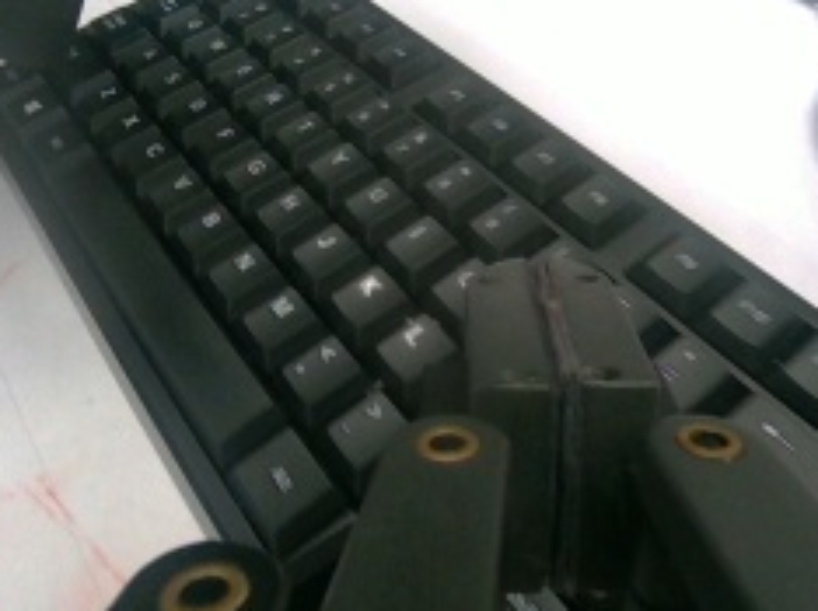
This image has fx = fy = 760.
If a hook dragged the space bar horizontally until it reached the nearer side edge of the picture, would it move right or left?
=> Left.
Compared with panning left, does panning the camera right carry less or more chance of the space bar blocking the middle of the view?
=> Less.
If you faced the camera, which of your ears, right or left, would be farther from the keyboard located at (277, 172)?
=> Left.
